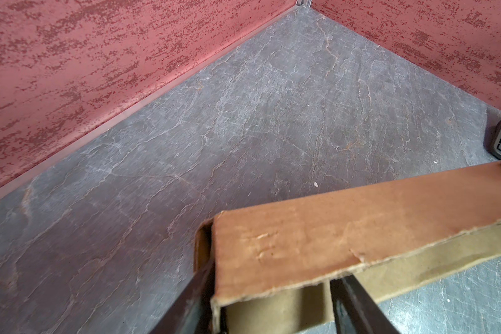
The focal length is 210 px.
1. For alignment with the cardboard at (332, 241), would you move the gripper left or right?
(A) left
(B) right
B
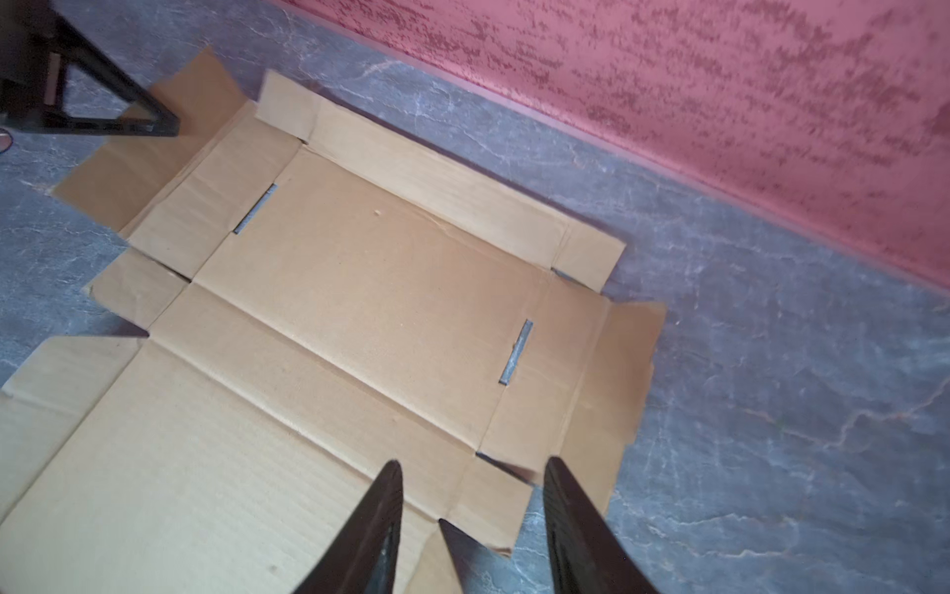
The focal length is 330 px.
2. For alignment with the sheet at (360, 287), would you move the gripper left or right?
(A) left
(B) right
A
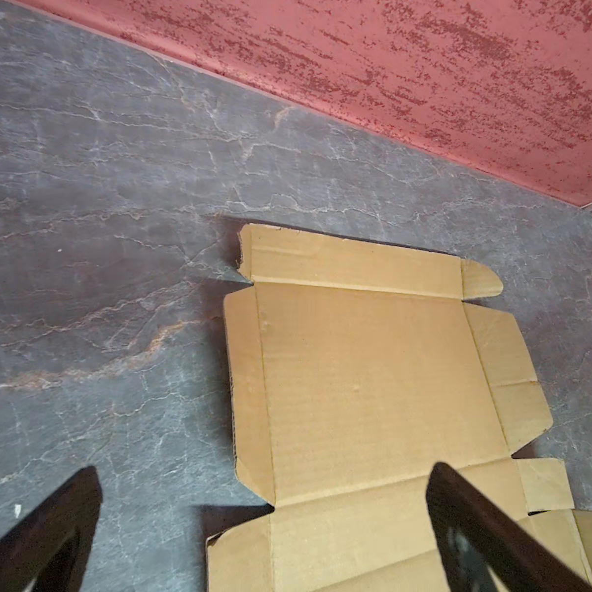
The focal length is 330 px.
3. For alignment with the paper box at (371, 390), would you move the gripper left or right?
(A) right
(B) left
A
